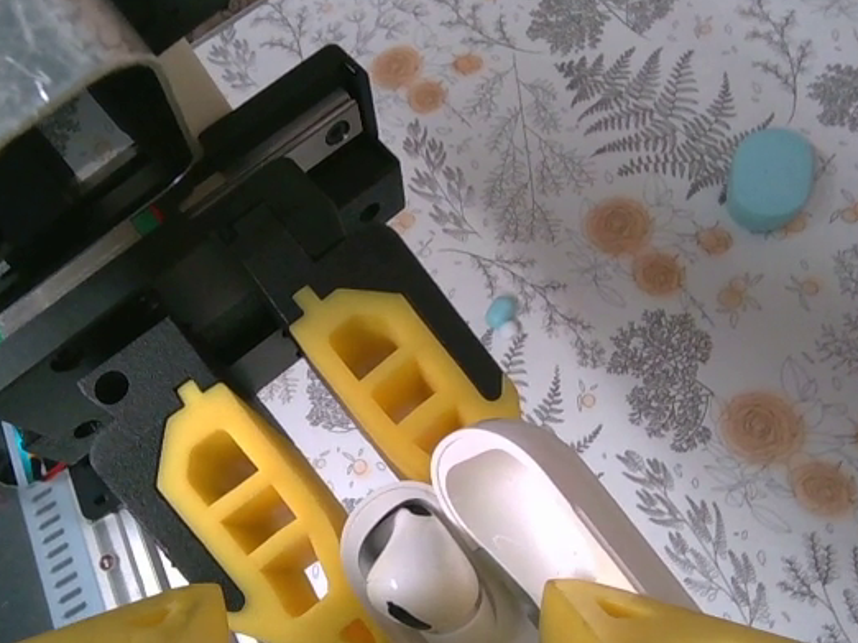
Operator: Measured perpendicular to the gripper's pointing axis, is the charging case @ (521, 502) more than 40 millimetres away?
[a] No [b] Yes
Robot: a
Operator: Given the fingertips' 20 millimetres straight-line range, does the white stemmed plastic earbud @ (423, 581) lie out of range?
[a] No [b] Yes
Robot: a
